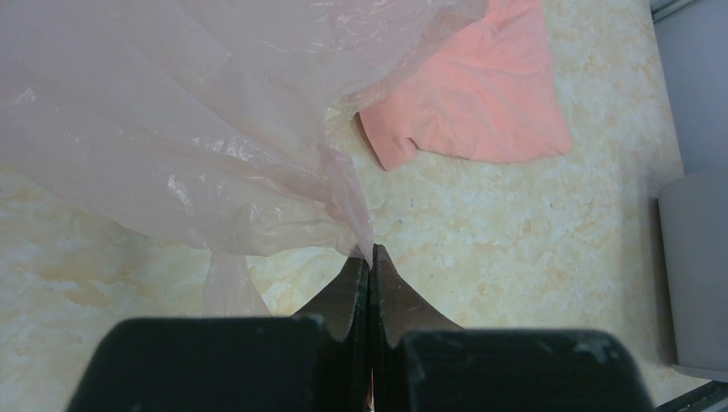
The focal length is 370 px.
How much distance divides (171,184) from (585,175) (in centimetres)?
55.0

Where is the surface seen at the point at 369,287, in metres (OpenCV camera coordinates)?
(0.000, 0.023, 0.107)

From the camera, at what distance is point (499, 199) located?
1.518 ft

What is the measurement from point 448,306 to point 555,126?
0.986 feet

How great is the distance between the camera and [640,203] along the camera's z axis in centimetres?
59.9

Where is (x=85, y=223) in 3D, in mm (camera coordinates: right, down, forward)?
(-215, 13, 276)

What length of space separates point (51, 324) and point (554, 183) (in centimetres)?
55.6

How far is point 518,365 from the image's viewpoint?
33mm

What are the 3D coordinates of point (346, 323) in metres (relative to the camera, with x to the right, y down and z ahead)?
(-0.005, 0.025, 0.078)

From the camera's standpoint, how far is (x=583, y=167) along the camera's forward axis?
1.793 ft

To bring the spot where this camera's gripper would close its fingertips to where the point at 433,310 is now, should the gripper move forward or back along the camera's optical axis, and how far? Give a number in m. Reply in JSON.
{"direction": "back", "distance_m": 0.060}

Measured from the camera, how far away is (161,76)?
0.233 m

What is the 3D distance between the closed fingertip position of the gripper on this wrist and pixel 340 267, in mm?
216

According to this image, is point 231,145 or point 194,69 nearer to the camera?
point 231,145

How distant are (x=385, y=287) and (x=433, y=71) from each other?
0.379m

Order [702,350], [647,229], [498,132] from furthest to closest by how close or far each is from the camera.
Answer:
[647,229]
[702,350]
[498,132]

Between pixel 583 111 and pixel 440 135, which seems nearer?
pixel 440 135

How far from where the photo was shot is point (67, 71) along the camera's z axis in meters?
0.216

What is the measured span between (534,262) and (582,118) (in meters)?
0.255

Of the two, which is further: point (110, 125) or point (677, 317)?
point (677, 317)

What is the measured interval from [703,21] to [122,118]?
968 millimetres

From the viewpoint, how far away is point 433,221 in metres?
0.415

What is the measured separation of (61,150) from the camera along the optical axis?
202mm

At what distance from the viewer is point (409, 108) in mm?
372

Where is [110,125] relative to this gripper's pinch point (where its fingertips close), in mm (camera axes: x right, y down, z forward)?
(-148, -65, 60)

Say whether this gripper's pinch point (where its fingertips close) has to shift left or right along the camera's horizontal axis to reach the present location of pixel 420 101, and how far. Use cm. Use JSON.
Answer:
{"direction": "right", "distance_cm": 5.2}

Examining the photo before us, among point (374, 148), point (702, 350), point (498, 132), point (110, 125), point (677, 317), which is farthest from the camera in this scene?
point (677, 317)
